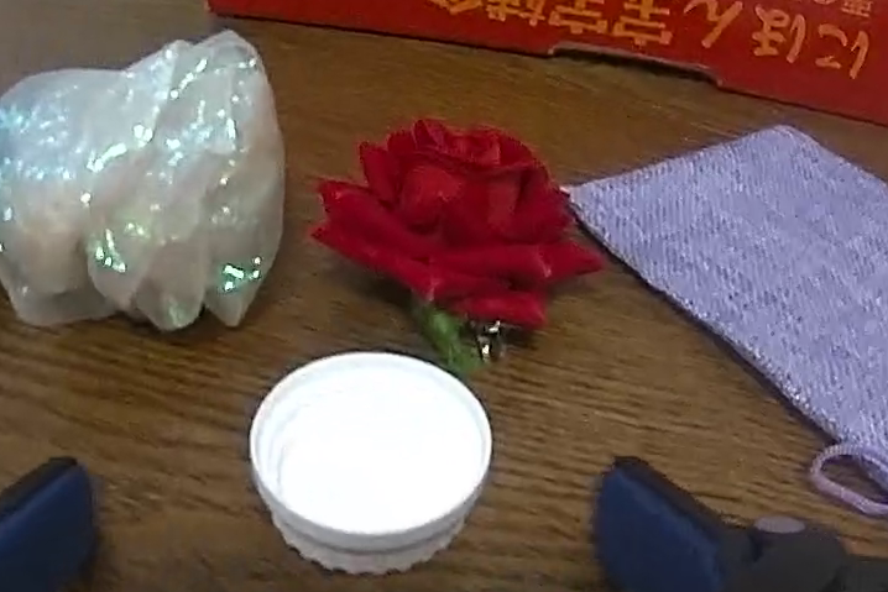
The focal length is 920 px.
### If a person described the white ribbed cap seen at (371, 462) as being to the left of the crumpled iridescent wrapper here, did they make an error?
Yes

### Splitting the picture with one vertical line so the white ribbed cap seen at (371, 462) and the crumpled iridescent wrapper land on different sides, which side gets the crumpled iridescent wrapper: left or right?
Left

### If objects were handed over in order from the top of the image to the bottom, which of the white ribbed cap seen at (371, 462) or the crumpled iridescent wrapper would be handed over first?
The crumpled iridescent wrapper

